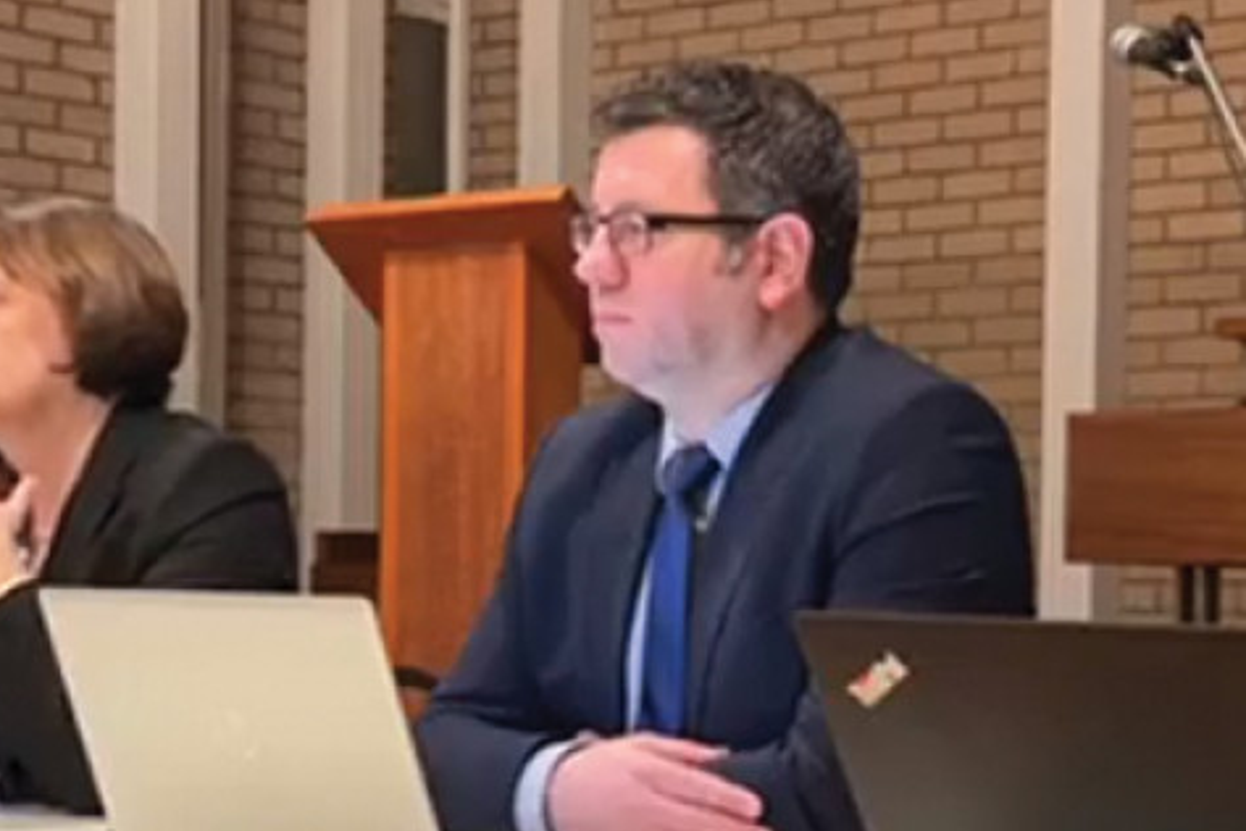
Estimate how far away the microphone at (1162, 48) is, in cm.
503.1
